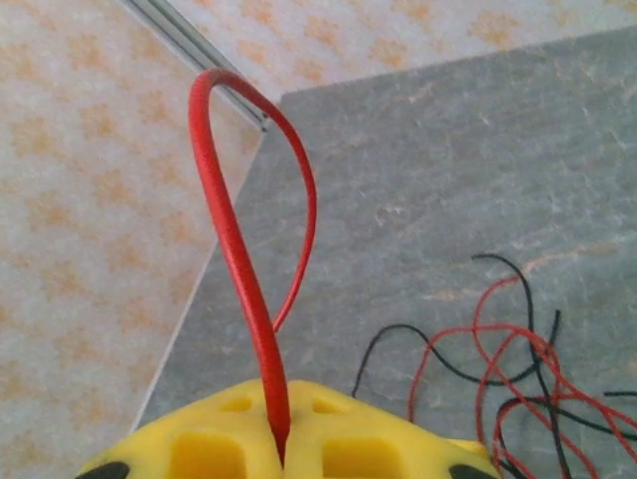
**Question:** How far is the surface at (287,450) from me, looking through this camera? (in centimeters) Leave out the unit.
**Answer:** 7

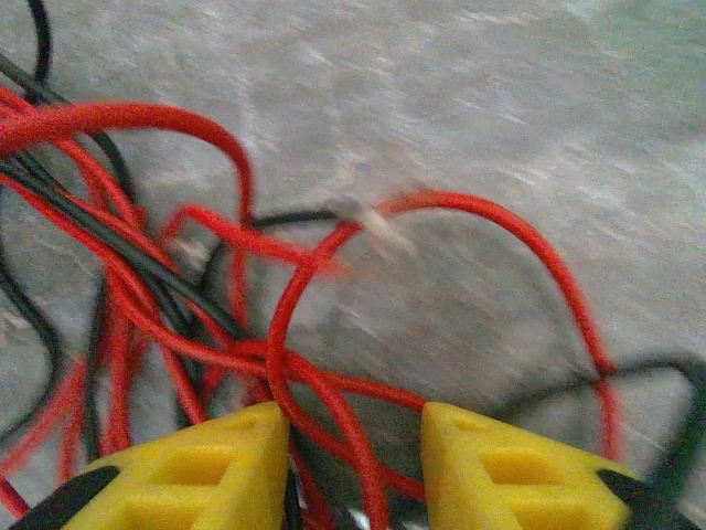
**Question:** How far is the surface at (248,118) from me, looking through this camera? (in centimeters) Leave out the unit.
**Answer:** 11

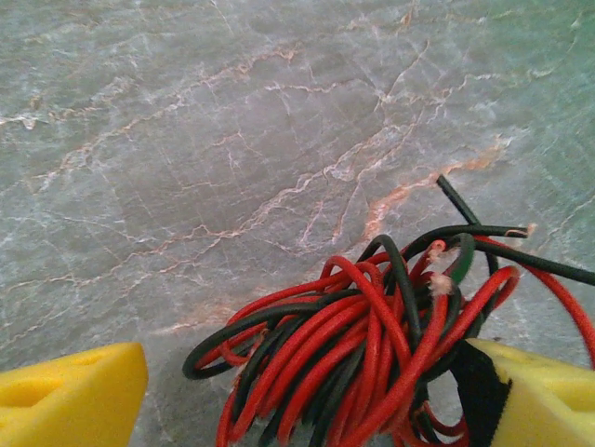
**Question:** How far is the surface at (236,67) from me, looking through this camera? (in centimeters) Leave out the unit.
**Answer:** 18

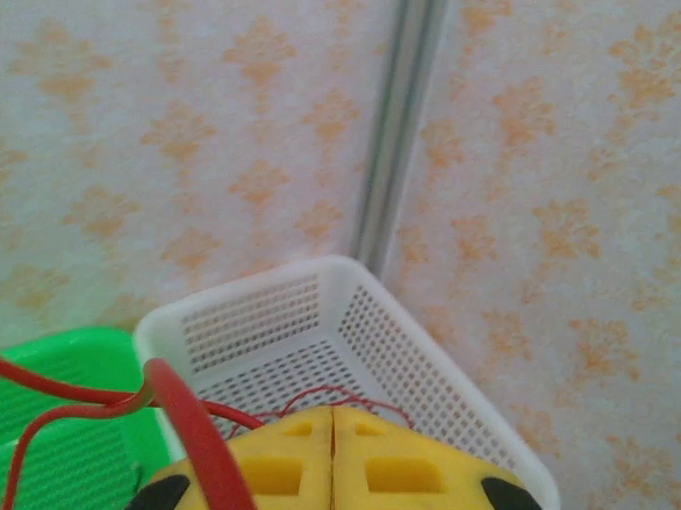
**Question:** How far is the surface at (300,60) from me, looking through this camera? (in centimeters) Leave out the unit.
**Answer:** 39

